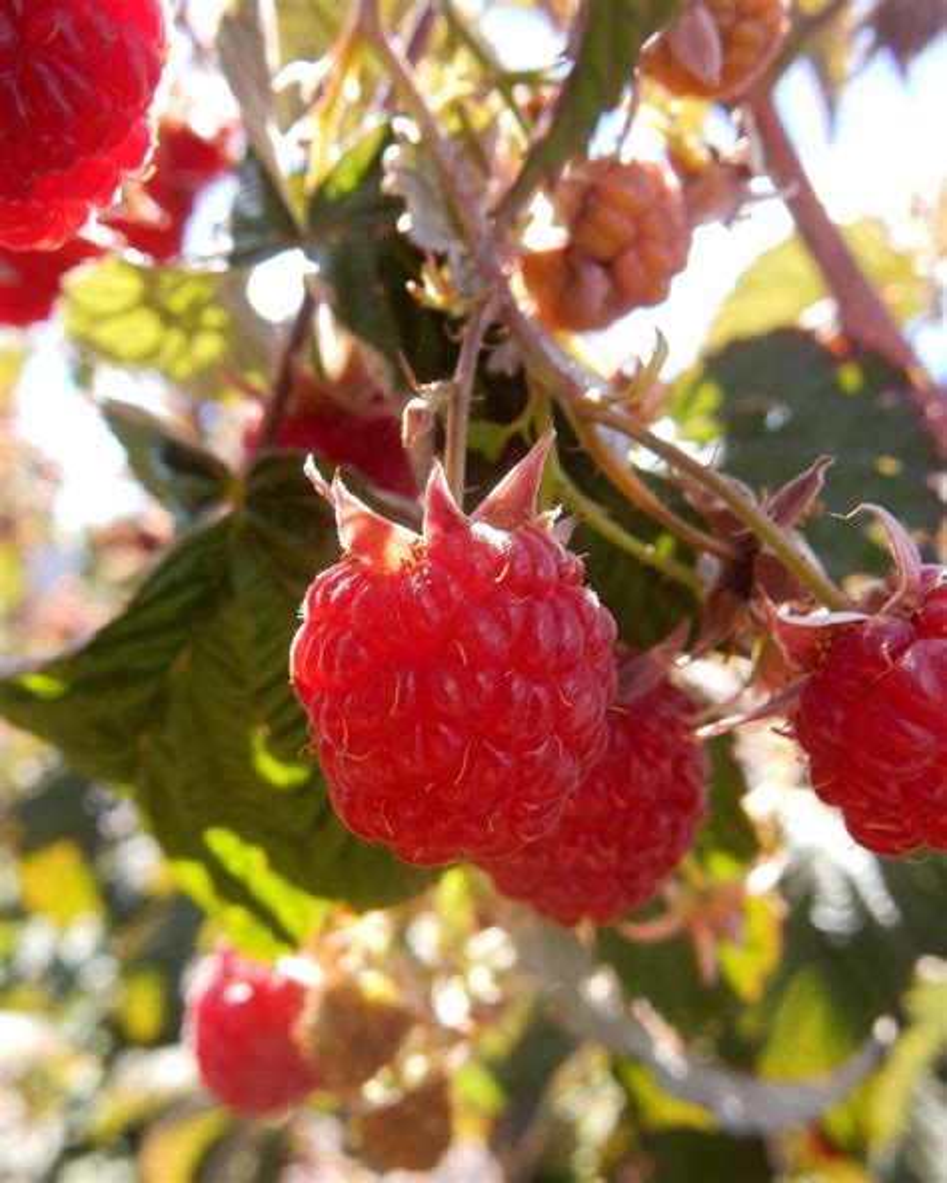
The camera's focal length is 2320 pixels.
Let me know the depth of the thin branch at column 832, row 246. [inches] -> about 8in
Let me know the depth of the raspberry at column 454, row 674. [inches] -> about 5in
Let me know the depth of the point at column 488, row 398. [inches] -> about 6in
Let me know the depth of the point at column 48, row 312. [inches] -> about 9in
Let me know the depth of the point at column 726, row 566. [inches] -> about 6in
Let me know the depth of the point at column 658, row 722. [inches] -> about 6in
